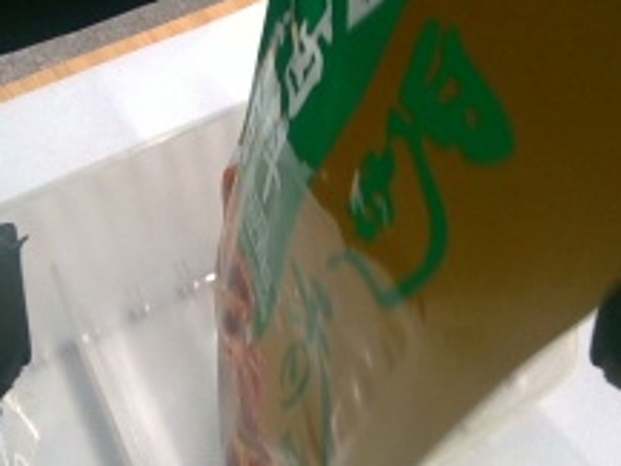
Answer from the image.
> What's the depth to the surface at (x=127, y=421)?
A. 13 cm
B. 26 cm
B
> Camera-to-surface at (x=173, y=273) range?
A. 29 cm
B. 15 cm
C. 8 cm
A
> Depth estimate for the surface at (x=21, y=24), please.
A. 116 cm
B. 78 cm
A
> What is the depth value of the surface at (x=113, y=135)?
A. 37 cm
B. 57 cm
A
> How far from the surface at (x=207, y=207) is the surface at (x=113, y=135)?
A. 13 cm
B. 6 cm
A
